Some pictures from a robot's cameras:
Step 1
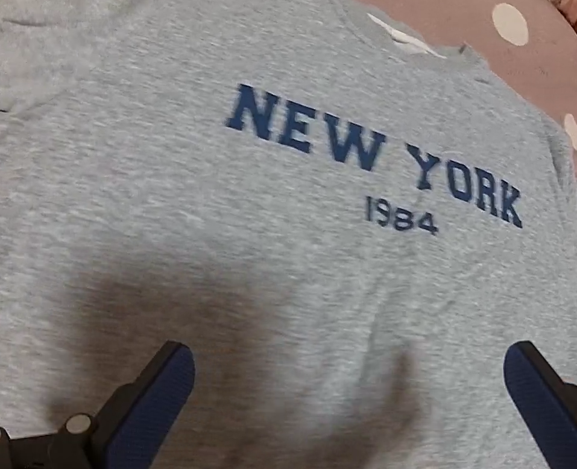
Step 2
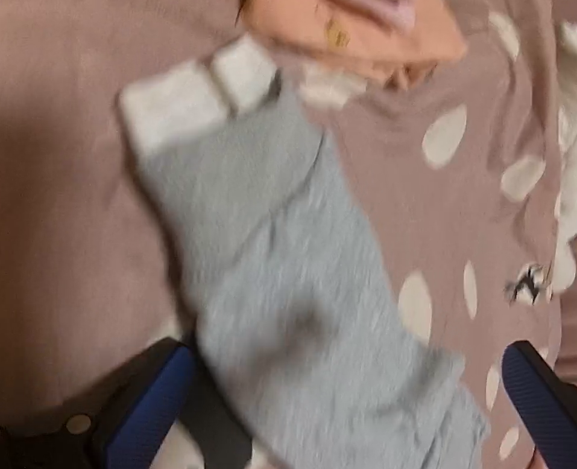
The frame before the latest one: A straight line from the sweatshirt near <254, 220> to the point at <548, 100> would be 0.409 m long.
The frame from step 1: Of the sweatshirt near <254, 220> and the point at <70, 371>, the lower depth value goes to the point at <70, 371>.
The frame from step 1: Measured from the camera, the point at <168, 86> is 0.184 m away.
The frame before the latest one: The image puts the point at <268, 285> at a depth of 0.162 m.
